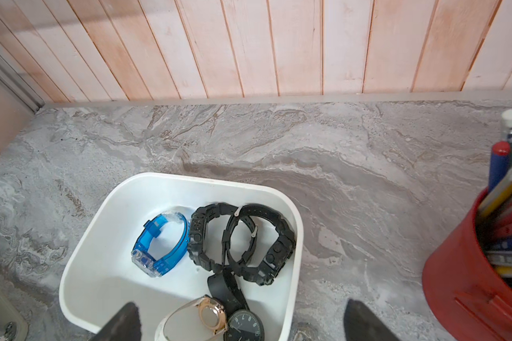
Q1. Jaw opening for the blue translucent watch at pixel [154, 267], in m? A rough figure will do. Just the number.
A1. 0.08

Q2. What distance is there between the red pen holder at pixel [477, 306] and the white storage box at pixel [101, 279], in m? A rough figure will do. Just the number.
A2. 0.35

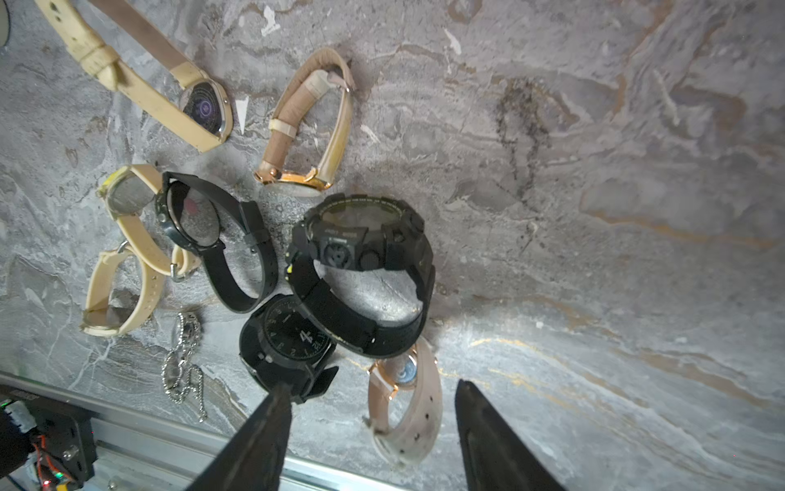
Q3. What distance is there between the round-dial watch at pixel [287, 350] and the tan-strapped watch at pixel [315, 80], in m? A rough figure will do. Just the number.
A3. 0.13

